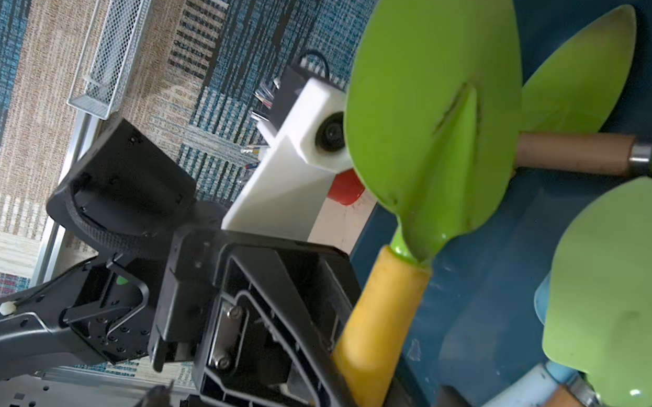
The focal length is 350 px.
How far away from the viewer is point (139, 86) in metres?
0.560

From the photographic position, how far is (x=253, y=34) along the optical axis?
0.587 metres

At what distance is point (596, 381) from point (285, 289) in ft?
0.555

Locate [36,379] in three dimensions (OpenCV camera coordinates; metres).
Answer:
(-0.299, 0.169, 0.343)

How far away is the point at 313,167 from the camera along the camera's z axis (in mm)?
173

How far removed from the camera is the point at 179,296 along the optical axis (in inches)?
6.01

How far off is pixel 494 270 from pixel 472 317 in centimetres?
3.8

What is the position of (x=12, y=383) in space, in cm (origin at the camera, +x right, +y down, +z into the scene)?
(-31.0, 16.6, 32.7)

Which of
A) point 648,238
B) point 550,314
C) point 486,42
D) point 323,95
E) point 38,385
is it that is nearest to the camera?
point 486,42

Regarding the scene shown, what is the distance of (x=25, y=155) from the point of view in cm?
53.9

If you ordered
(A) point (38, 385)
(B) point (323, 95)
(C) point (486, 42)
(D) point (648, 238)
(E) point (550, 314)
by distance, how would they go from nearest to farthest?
(C) point (486, 42) < (B) point (323, 95) < (D) point (648, 238) < (E) point (550, 314) < (A) point (38, 385)

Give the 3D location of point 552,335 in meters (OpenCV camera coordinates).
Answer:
(0.130, 0.071, 0.212)

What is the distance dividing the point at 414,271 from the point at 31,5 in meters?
0.651

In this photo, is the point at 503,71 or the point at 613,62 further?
the point at 613,62

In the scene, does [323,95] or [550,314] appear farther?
[550,314]

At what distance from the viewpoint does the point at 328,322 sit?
0.161m

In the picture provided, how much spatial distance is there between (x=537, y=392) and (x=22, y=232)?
29.37 inches

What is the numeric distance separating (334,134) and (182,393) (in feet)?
1.516

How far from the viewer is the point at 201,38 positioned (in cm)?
56.4

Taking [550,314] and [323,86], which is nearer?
[323,86]

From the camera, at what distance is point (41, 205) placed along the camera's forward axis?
569mm

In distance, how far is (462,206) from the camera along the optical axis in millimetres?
114
